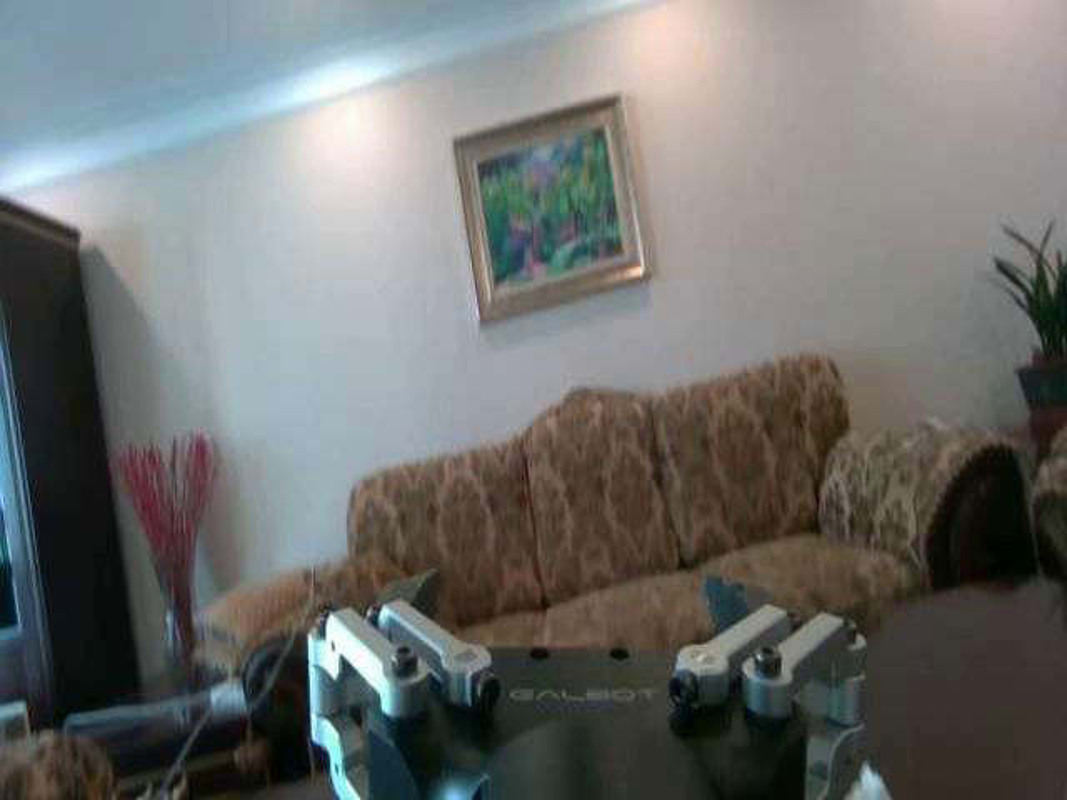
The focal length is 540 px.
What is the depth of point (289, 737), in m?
1.58
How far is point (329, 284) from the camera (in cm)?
253.5
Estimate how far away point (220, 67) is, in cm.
250.4
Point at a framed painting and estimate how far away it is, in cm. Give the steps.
Pixel: (557, 205)
Endpoints: (466, 222), (637, 192)
Span in the image = √((637 − 466)² + (222 − 192)²) = 174 px
Actual span ≈ 79.3 cm
Depth = focal length × actual span ÷ span in the image = 540 × 79.3 ÷ 174 = 246.1 cm
